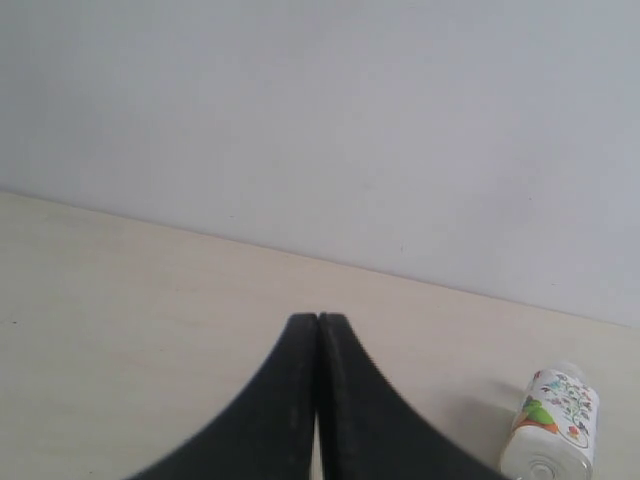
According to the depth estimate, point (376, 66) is 59.2 centimeters from the camera.
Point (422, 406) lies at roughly 46.9 centimeters from the camera.
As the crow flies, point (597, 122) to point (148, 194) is 58.8 centimeters.
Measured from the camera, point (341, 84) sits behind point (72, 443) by 26.4 centimeters.
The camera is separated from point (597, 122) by 63.3 centimeters.
